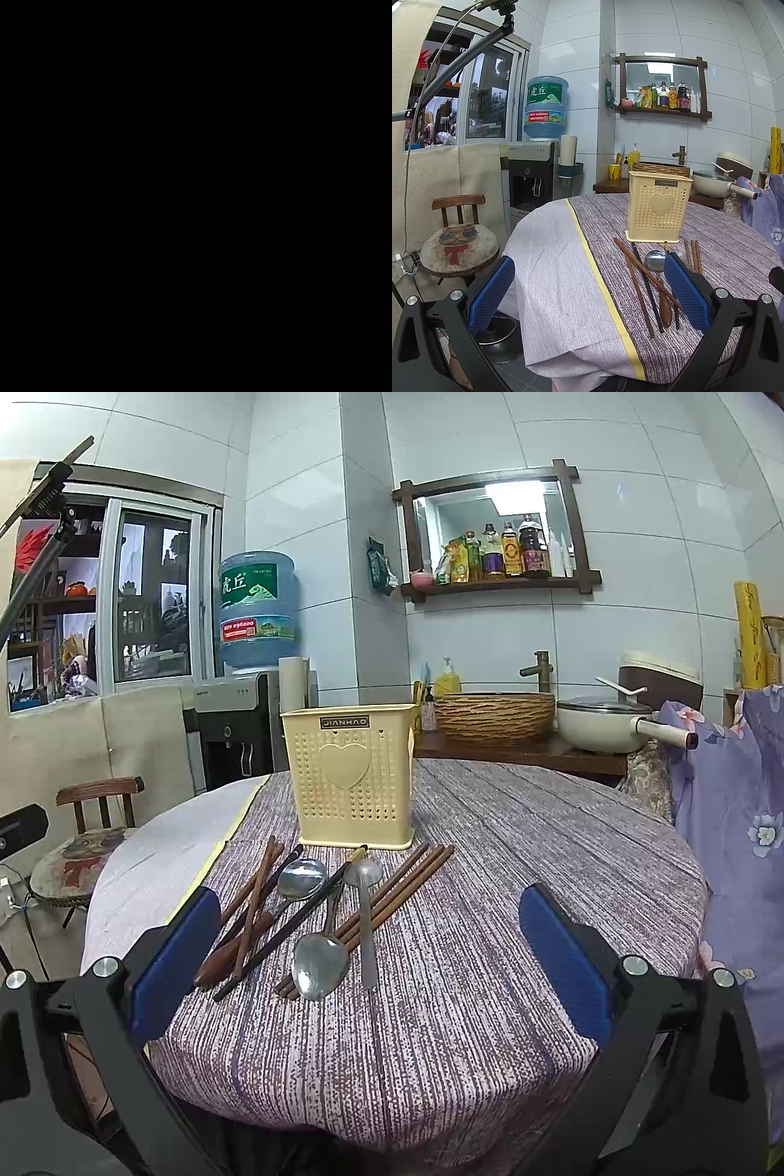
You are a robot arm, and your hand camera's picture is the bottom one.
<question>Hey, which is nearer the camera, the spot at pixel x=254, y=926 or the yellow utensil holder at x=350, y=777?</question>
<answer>The spot at pixel x=254, y=926 is closer to the camera.</answer>
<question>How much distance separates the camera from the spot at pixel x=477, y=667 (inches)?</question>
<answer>Looks like 53.2 in.</answer>
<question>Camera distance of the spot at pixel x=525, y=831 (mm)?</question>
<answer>Approximately 439 mm.</answer>
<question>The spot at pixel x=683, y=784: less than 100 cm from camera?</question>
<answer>yes</answer>
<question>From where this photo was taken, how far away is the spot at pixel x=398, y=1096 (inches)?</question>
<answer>The camera is 5.1 in from the spot at pixel x=398, y=1096.</answer>
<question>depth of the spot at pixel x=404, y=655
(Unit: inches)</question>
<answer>Looks like 55.7 in.</answer>
